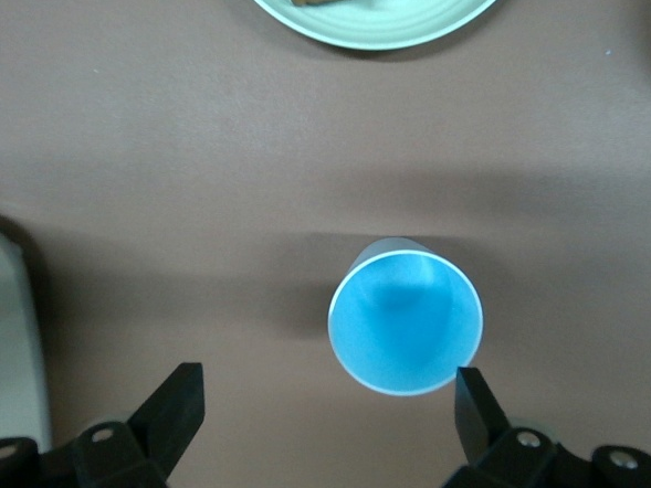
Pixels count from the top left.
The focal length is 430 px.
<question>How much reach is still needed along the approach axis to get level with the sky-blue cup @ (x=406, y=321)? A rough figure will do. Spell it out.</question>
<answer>twelve centimetres</answer>
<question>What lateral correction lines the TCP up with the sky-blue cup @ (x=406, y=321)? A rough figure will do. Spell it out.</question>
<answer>right by four centimetres</answer>
